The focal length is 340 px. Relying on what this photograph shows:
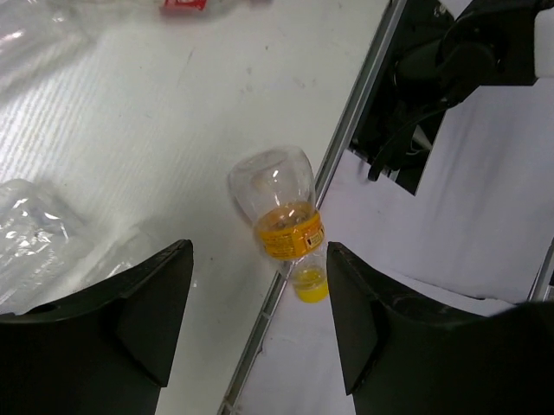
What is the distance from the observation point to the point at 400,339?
0.06 metres

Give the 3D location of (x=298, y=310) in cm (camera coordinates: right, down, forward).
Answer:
(2.8, 10.2, 34.7)

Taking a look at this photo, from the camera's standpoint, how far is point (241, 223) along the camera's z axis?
0.31m

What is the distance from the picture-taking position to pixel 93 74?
247 mm

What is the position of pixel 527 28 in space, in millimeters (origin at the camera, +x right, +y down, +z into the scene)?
(180, -127, 235)

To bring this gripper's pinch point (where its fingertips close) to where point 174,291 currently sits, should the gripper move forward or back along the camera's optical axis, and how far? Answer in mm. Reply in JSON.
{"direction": "back", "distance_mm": 26}

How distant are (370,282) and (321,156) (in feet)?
0.85

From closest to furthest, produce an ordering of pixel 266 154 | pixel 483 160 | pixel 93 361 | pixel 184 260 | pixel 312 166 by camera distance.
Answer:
pixel 93 361
pixel 184 260
pixel 266 154
pixel 312 166
pixel 483 160

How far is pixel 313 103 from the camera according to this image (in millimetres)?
333

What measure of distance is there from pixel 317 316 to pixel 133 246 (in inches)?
7.82

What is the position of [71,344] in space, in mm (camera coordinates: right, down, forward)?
(-37, 25, 62)

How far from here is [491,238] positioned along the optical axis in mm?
487

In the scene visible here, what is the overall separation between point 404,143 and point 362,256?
13.5 centimetres

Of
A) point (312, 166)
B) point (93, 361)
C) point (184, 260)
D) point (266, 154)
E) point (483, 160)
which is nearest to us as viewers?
point (93, 361)

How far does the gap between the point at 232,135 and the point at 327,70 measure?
12.2 cm

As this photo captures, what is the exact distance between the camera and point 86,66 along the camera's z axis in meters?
0.24

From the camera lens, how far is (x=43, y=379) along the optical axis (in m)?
0.06

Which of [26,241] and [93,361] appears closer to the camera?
[93,361]

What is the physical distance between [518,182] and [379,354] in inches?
21.85

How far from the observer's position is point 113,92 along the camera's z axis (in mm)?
254

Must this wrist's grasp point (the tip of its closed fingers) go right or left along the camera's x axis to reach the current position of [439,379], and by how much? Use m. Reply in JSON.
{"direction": "right", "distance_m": 0.033}

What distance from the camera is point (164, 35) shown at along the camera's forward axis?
26.5 cm

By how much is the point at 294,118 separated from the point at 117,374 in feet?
0.93

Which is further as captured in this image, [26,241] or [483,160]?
[483,160]

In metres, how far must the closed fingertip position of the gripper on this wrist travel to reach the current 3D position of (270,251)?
0.14

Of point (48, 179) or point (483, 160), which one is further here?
point (483, 160)

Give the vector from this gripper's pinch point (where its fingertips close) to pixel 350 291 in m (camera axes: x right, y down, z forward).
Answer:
(0.030, 0.008, -0.045)
